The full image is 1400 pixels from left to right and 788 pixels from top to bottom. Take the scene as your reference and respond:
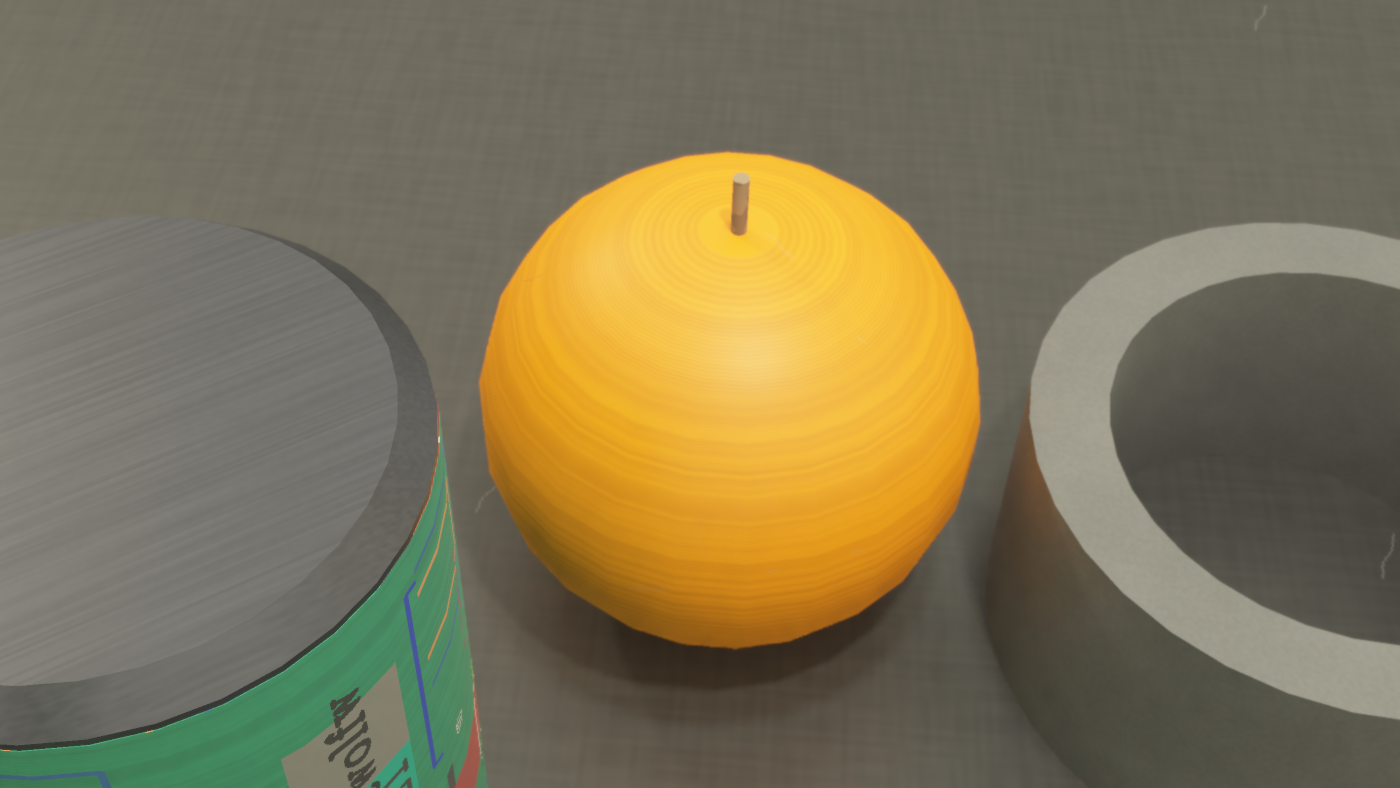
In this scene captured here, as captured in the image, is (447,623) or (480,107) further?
(480,107)

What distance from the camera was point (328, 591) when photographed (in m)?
0.177

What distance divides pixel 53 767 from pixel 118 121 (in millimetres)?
252

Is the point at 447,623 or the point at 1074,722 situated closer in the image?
the point at 447,623

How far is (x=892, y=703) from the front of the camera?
29.6cm

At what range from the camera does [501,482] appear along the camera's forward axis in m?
0.278

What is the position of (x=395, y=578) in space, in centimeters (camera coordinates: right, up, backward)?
(-3.2, -1.9, -18.4)

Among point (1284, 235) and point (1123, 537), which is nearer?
point (1123, 537)

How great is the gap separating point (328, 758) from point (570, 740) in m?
0.103

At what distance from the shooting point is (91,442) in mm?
186

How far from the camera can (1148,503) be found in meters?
0.326

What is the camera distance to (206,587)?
0.174 meters

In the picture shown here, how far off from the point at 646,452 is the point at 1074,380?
0.074 meters

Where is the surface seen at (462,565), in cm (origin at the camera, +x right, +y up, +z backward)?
(-4.2, -3.1, -31.3)

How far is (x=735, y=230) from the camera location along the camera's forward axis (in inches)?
10.27

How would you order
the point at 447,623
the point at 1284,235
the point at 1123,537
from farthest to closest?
1. the point at 1284,235
2. the point at 1123,537
3. the point at 447,623

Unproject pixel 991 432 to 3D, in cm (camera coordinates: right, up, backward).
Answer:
(5.6, -0.7, -33.7)

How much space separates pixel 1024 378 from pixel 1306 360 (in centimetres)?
5.5

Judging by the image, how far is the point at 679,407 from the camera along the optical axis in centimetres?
25.1

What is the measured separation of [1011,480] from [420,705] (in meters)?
0.124

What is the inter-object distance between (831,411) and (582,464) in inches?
1.47

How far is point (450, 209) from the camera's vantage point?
375mm

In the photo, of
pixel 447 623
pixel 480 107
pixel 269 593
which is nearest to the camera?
pixel 269 593
